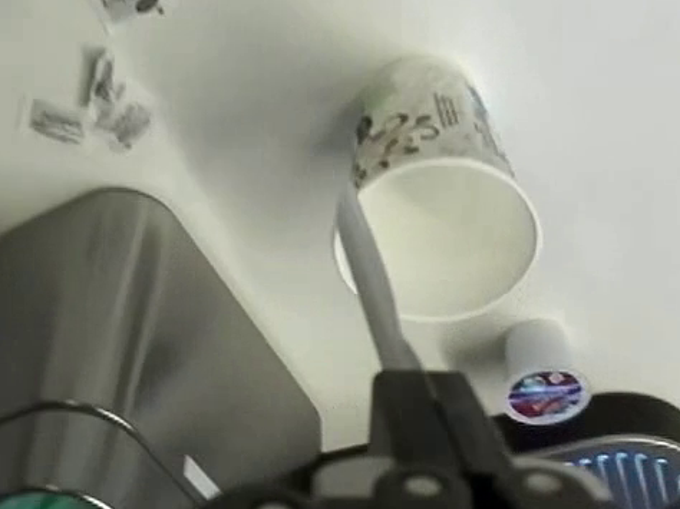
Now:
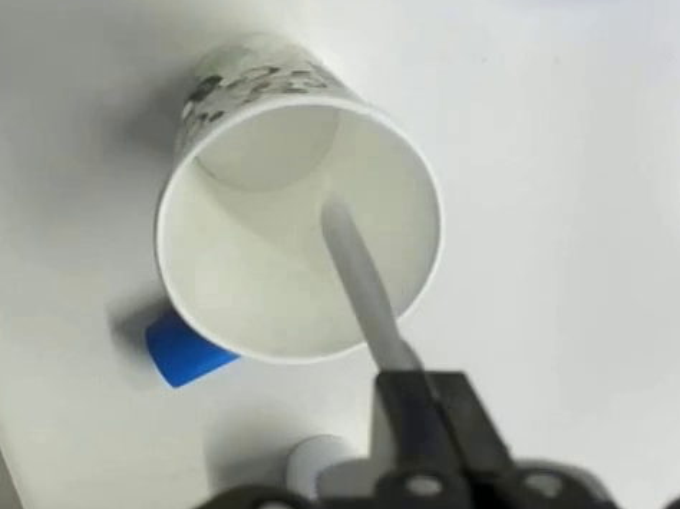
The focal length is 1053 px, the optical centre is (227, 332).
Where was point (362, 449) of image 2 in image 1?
[565, 329]
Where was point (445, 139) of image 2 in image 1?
[574, 96]
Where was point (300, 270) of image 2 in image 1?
[459, 239]
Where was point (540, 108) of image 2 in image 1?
[651, 56]
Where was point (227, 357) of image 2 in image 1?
hidden
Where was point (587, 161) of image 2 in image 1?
out of view
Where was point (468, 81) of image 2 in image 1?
[582, 51]
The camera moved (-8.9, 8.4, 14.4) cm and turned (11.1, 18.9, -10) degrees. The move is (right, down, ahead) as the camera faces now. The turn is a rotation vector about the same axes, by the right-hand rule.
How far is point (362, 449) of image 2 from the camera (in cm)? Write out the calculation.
Same point in image 1: (565, 329)
Lens distortion: small
Without the rotation = (565, 329) rotated by (-11.1, -18.9, 10) degrees = (188, 559)
Disparity in x = 188 - 362 = -174 px
Pixels from centre = 188 - 227 = -39 px
Depth = (focal length × move right - pixels from centre × move ahead) / disparity = (1053 × (-8.9) - (-39) × 14.4) / (-174) = (-9371.7 - (-561.6)) / (-174) = -8810.1 / (-174) = 50.6 cm
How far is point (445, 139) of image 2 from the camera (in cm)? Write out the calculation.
Same point in image 1: (574, 96)
Lens distortion: small
Without the rotation = (574, 96) rotated by (-11.1, -18.9, 10) degrees = (228, 341)
Disparity in x = 228 - 445 = -217 px
Pixels from centre = 228 - 227 = 1 px
Depth = (focal length × move right - pixels from centre × move ahead) / disparity = (1053 × (-8.9) - 1 × 14.4) / (-217) = (-9371.7 - 14.4) / (-217) = -9386.1 / (-217) = 43.3 cm
